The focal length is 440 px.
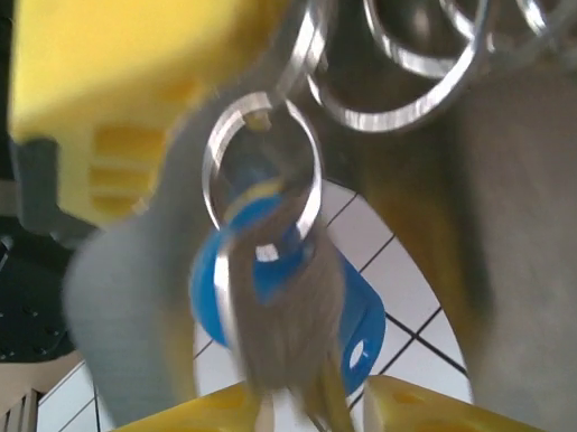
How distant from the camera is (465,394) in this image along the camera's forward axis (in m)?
0.28

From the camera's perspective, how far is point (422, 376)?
30.3 cm

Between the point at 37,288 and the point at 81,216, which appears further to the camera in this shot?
the point at 37,288

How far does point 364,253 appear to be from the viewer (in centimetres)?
43.5

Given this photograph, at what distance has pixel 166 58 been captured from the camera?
5.3 cm

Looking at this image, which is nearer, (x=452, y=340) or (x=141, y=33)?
(x=141, y=33)

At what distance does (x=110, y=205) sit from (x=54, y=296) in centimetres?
13.4

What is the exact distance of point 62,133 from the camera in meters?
0.06

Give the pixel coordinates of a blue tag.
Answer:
(349, 322)

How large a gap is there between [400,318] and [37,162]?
1.063ft

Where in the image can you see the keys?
(288,312)

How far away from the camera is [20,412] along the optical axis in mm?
638

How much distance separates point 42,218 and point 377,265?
35.4 cm

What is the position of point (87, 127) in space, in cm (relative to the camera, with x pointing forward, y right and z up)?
(6.3, -2.8, 1.2)

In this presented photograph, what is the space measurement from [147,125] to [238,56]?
0.73 inches

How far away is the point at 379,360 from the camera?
1.097 feet

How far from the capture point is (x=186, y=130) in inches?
2.53

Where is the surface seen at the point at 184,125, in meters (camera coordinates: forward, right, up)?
(0.064, -0.015, 0.013)

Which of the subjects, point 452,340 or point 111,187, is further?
point 452,340

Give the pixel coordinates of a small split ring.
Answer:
(262, 170)
